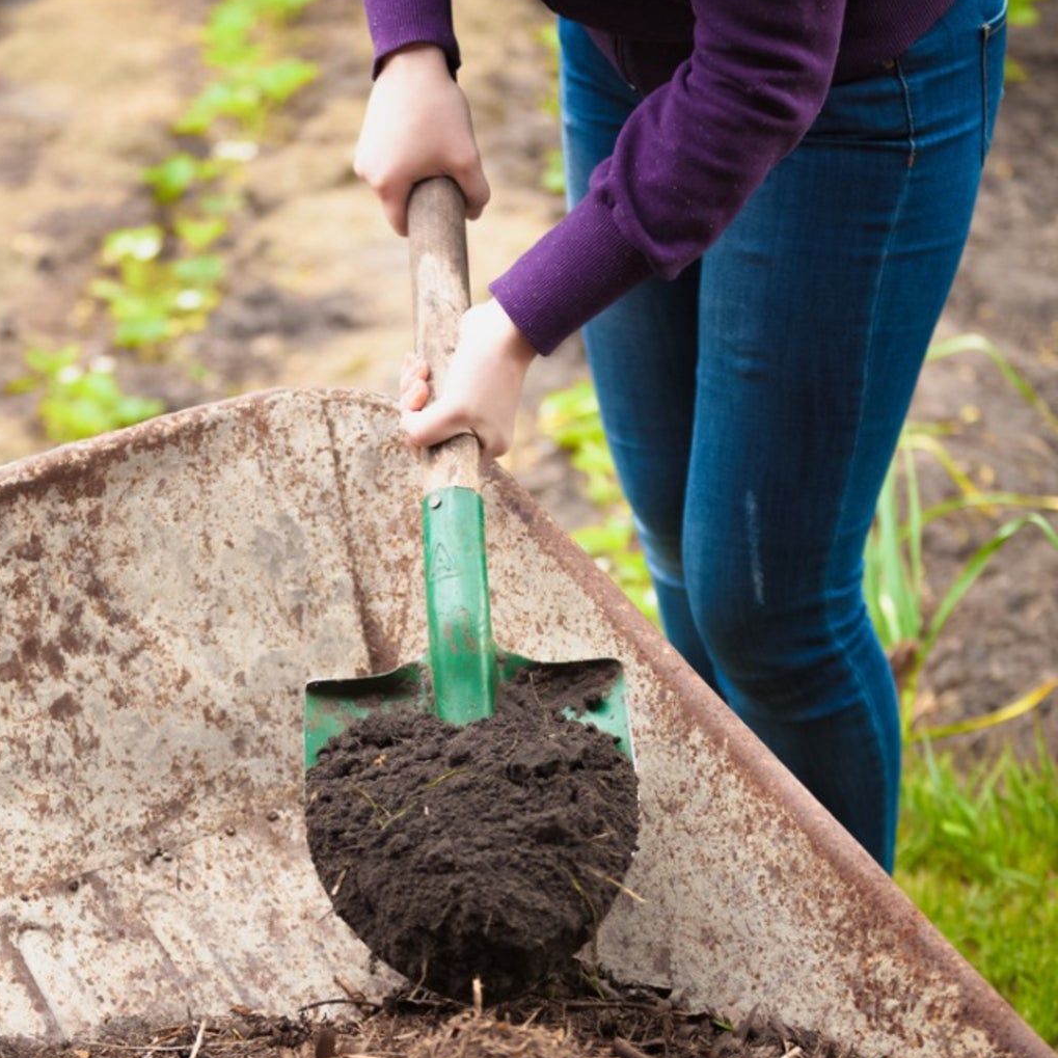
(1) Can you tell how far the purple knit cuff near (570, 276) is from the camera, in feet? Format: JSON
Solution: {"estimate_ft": 5.5}
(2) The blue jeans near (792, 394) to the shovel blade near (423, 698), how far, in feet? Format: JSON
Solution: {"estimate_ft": 1.1}
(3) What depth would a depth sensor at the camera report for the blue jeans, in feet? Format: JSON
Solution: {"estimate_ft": 6.0}
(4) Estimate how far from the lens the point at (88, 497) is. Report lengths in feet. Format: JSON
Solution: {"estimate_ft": 6.5}
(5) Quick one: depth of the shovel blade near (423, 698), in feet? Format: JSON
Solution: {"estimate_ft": 6.2}
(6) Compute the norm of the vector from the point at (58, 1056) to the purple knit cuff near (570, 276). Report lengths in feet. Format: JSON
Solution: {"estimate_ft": 2.1}
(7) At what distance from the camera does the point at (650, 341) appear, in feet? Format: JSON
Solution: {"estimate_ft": 6.5}
